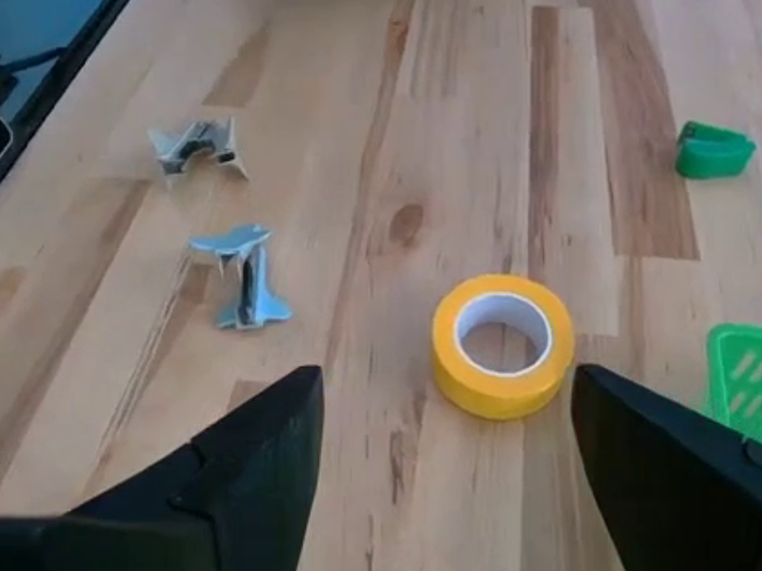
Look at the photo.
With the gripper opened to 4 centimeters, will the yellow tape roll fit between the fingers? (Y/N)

N

